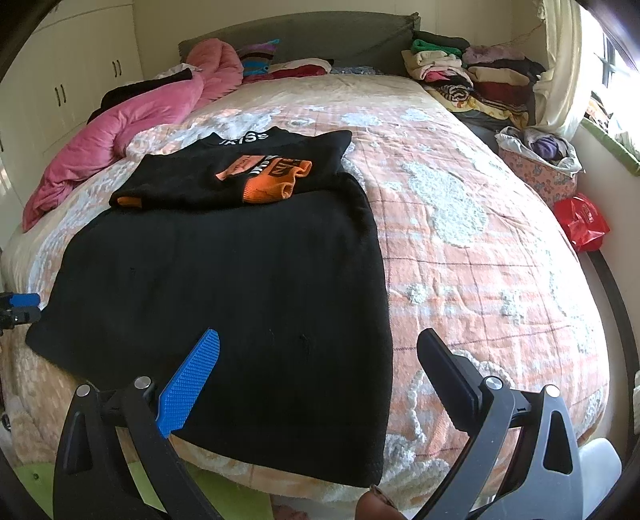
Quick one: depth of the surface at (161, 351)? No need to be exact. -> Approx. 148 millimetres
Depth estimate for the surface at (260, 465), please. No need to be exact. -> Approx. 107 millimetres
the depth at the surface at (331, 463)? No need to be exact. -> Approx. 104 millimetres
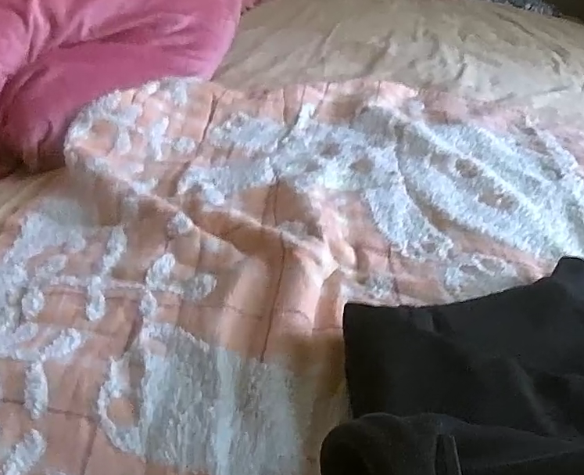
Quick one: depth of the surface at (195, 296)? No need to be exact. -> Approx. 257 millimetres
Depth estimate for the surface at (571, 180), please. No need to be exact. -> Approx. 392 millimetres
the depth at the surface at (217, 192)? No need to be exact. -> Approx. 350 millimetres
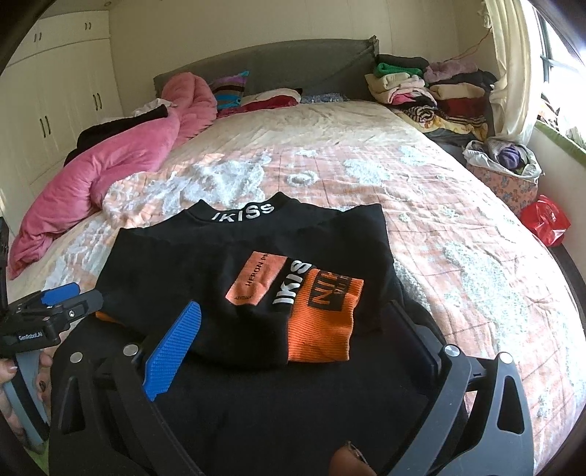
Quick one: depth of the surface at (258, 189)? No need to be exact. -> Approx. 398 millimetres
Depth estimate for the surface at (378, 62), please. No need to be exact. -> Approx. 1156 millimetres
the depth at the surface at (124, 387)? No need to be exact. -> Approx. 43 millimetres
